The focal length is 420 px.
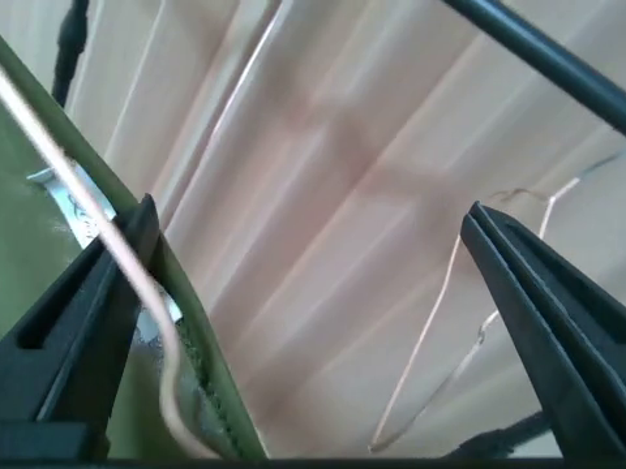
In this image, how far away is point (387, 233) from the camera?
752 millimetres

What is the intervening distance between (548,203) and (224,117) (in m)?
0.544

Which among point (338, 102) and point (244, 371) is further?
point (244, 371)

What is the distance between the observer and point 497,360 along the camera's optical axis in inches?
29.79

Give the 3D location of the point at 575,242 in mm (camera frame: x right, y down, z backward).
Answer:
(377, 12, -636)

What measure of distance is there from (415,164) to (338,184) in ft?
0.440

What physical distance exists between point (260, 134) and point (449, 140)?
1.048 ft

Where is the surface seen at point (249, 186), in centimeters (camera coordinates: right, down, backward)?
(-12.1, -9.1, -81.4)

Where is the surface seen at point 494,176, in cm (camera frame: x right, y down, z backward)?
(26.6, -8.5, -64.3)

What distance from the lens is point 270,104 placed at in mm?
732

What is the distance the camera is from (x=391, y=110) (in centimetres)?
66.2

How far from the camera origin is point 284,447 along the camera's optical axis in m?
1.118

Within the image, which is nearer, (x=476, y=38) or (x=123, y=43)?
(x=476, y=38)

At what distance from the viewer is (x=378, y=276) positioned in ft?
2.604

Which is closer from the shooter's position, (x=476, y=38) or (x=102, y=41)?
(x=476, y=38)

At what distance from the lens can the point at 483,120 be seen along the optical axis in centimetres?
62.1

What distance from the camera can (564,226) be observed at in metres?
0.633

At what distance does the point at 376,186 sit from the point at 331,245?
0.474 ft

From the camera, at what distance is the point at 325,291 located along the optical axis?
851 millimetres

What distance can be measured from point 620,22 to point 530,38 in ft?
0.946

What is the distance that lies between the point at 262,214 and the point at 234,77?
10.09 inches
